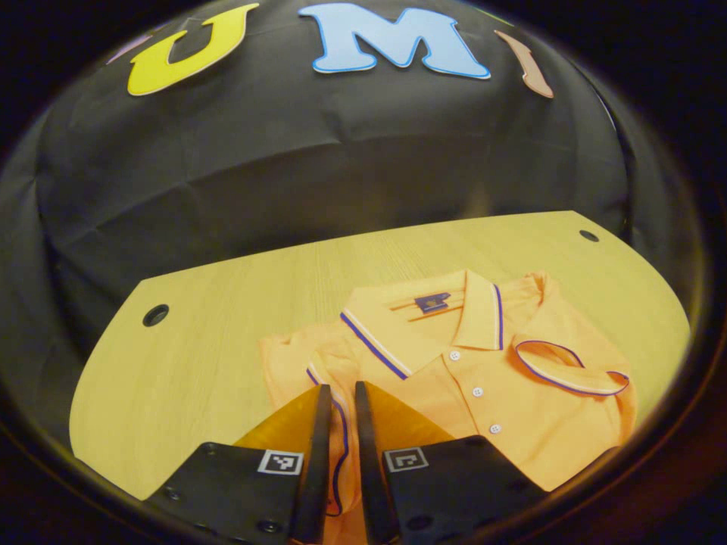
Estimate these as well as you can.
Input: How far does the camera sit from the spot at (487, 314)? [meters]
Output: It's 0.219 meters away.
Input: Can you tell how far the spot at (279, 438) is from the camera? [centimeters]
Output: That's 7.3 centimeters.
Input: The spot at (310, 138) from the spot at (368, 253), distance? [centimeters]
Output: 24.9 centimeters or so.
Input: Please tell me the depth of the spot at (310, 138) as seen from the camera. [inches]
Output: The camera is 13.8 inches from the spot at (310, 138).
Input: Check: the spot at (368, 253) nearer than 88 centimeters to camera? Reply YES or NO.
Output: YES
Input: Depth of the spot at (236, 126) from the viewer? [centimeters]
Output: 31.1 centimeters.
